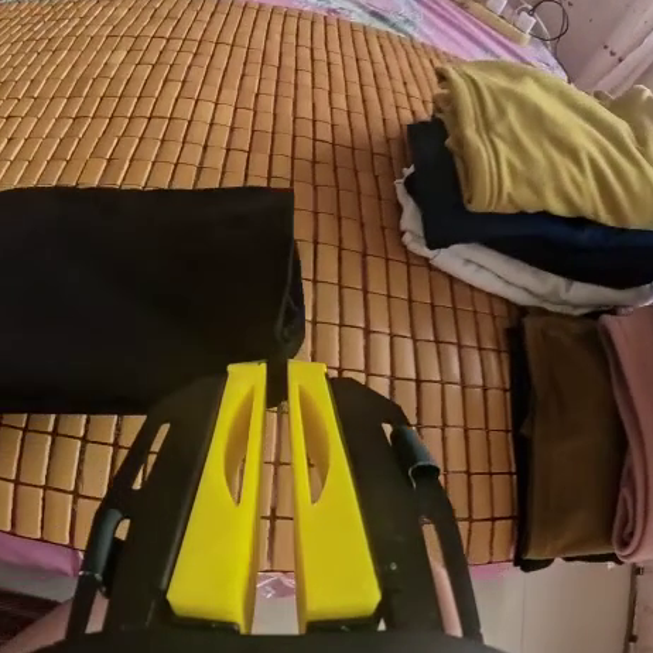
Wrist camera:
depth of the point at [349, 54]
[A] 53.9 cm
[B] 82.2 cm
A
Report the depth value at the point at [380, 509].
[A] 10.3 cm
[B] 7.2 cm
B
What's the spatial distance between the point at [563, 471] and the point at [133, 60]?
[A] 66.4 cm
[B] 39.4 cm
[C] 23.4 cm
A
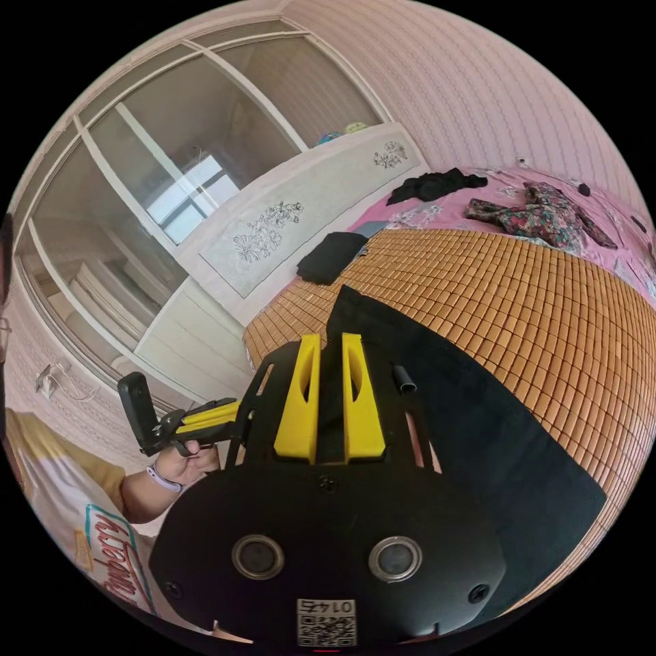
depth of the point at [451, 209]
[A] 28.3 cm
[B] 12.9 cm
[C] 136.6 cm
[D] 62.2 cm
D
Report the depth value at the point at [271, 240].
[A] 44.1 cm
[B] 167.4 cm
[C] 85.9 cm
[D] 326.3 cm
C
What's the spatial distance between the point at [271, 240] and the point at [192, 263]?
[A] 40.2 cm
[B] 64.0 cm
A
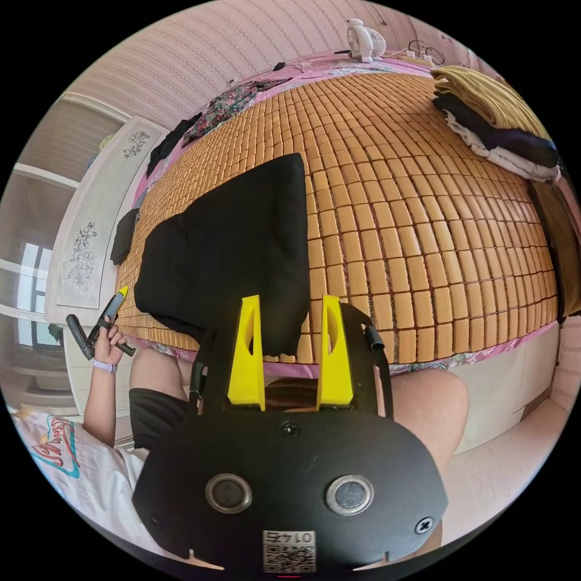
depth of the point at [289, 238]
[A] 20.6 cm
[B] 14.6 cm
[C] 7.4 cm
[D] 10.4 cm
A
Report the depth value at the point at [227, 147].
[A] 17.3 cm
[B] 76.4 cm
[C] 36.4 cm
[D] 160.4 cm
C
What's the spatial distance between the point at [178, 336] and the point at [326, 146]?
[A] 29.7 cm
[B] 47.9 cm
B
